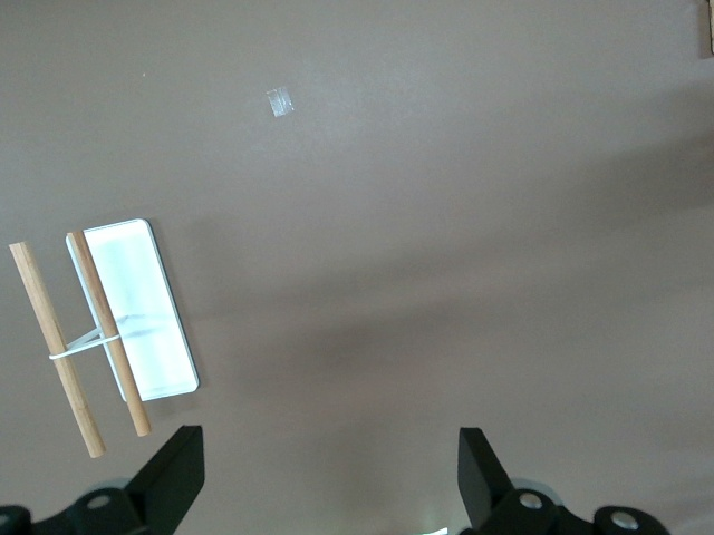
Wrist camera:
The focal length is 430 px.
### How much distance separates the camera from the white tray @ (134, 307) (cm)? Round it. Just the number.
57

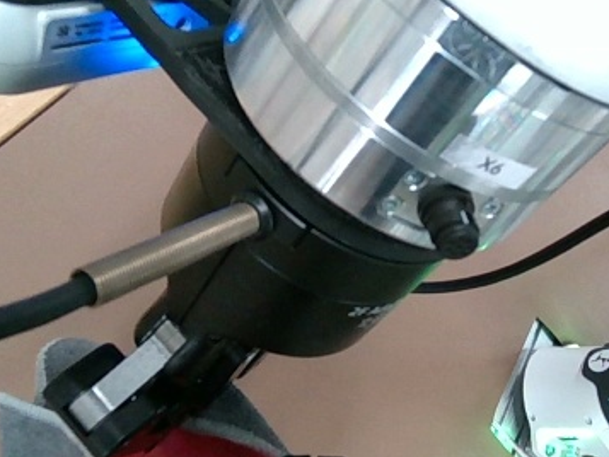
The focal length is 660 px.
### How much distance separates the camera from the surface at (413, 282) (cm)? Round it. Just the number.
20

